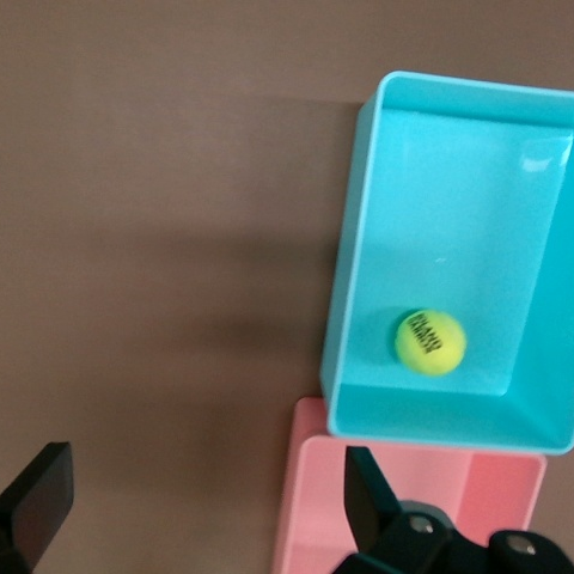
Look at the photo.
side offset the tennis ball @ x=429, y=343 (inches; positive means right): 7.7
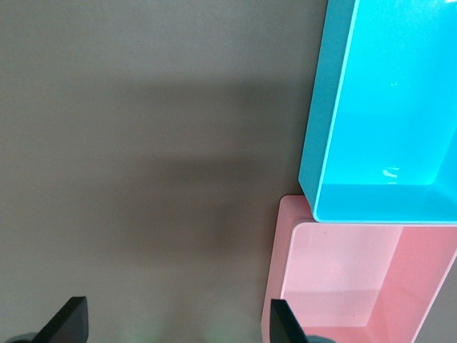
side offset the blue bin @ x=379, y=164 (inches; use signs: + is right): 11.3
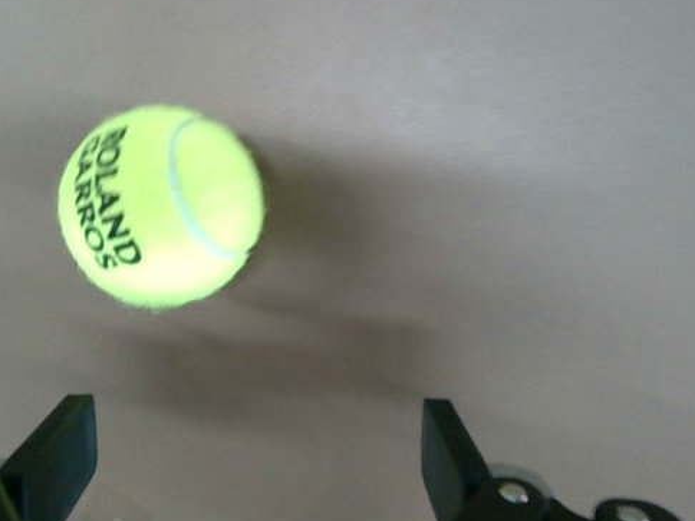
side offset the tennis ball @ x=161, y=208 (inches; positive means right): -1.1
